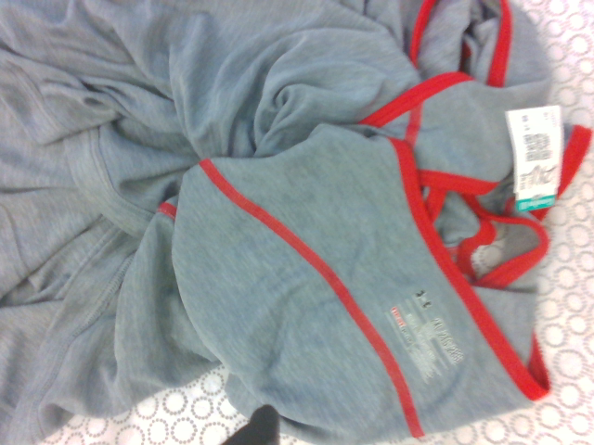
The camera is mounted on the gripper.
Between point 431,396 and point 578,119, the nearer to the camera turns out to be point 431,396.
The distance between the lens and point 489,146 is 34 cm.
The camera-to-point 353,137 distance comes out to 33 cm.
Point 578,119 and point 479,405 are 21 cm apart.
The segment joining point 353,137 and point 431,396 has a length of 15 cm.
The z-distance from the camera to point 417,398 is 31 cm.
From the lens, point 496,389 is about 31 cm away.
